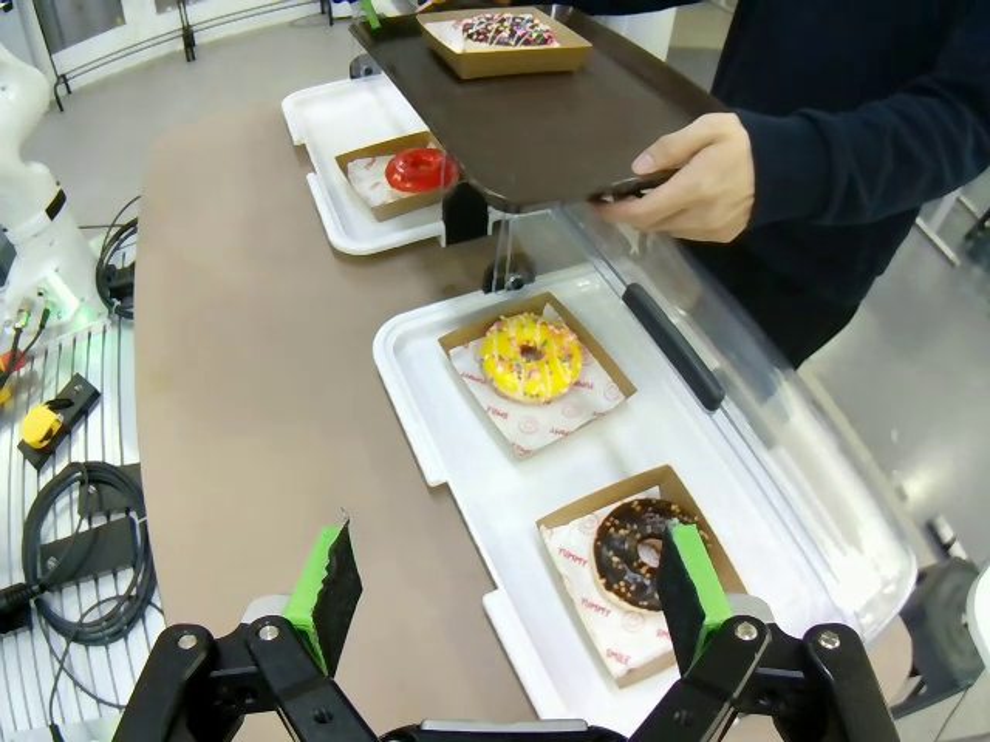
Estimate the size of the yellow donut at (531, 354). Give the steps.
True span ≈ 9.4 cm
Opposite edges: (482, 342), (579, 375)
Apparent span = √((579 − 482)² + (375 − 342)²) = 102 px
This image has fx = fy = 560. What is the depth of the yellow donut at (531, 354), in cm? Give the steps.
Distance = focal length × true span / apparent span = 560 × 9.4 / 102 = 51.6 cm
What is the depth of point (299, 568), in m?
0.417
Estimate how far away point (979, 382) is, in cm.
177.8
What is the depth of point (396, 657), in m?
0.382
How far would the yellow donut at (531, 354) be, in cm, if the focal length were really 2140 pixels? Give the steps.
Distance = focal length × true span / apparent span = 2140 × 9.4 / 102 = 197.2 cm
